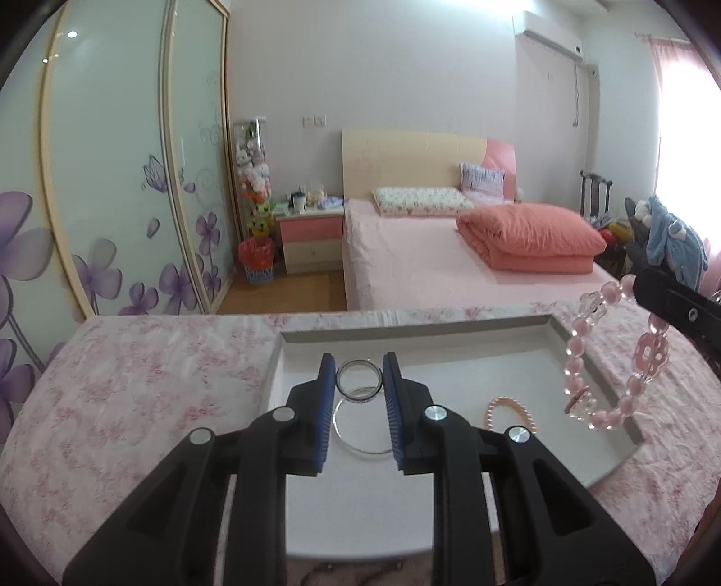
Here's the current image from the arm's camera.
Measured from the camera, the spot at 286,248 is 75.4 inches away.
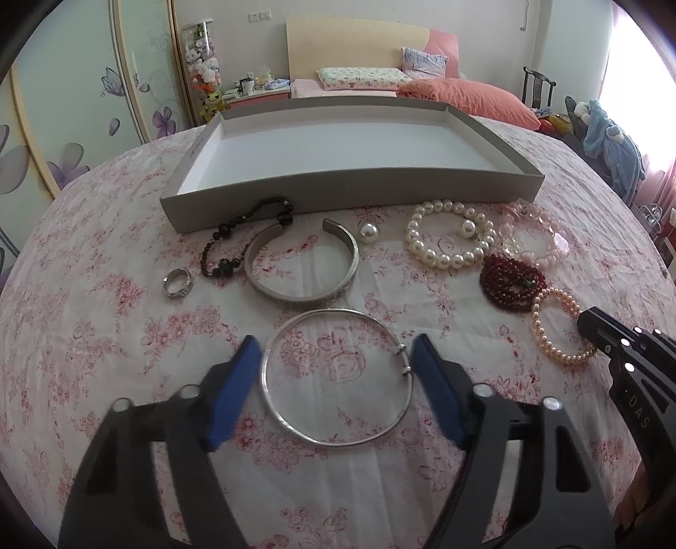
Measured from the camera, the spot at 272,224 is 6.5 inches away.
